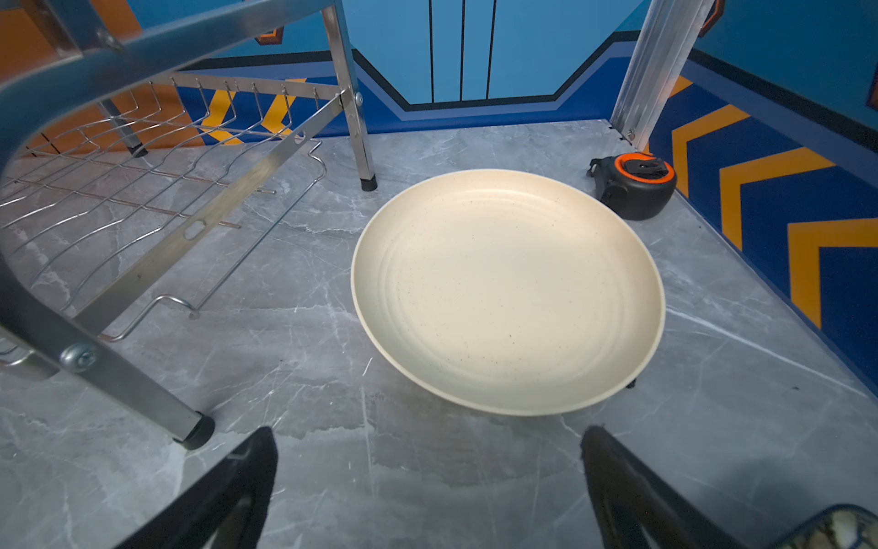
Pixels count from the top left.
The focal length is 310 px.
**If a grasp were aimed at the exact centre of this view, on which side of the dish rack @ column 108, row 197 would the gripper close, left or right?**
right

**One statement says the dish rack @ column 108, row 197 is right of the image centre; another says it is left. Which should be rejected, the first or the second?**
the first

